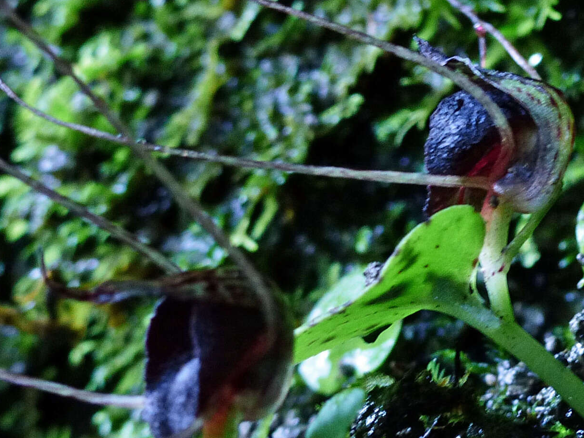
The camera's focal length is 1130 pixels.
The curved wiry stem at (251,162) sits 9.7cm from the camera.
The image puts the heart-shaped green leaf at (407,281) at a depth of 9.7cm.
The camera is separated from the spot at (563,275) by 14.6cm.
From where the picture was taken, the hairy green stem at (566,387) is about 10.3cm away.
